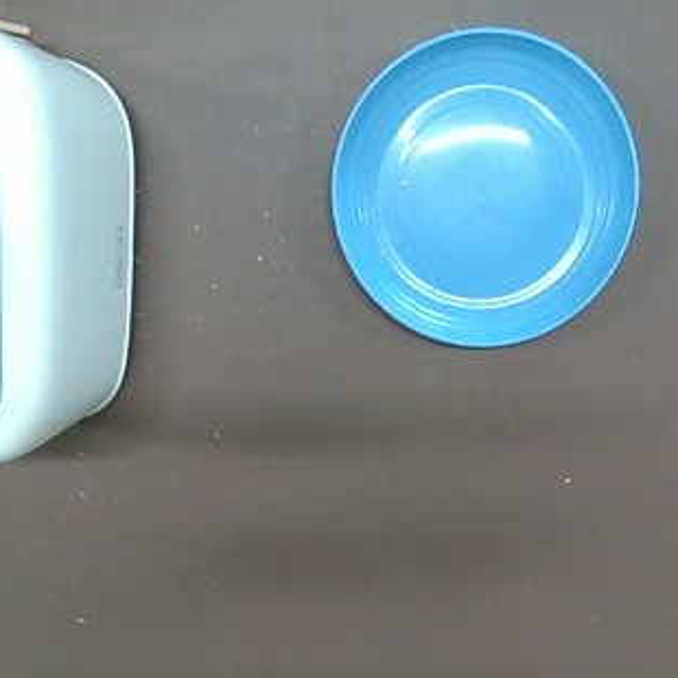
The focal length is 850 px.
Grasp planning: width of the plate at (484, 171)?
A) 52 centimeters
B) 83 centimeters
C) 32 centimeters
D) 20 centimeters
D) 20 centimeters
What depth would a depth sensor at the camera report for the plate at (484, 171)?
A) 36 centimeters
B) 56 centimeters
B) 56 centimeters
Compute the depth of the toaster at (3, 138) in camera coordinates.
A) 40 centimeters
B) 82 centimeters
A) 40 centimeters
Straight-line distance, the toaster at (3, 138) to the plate at (484, 171)?
A) 81 centimeters
B) 29 centimeters
C) 49 centimeters
B) 29 centimeters
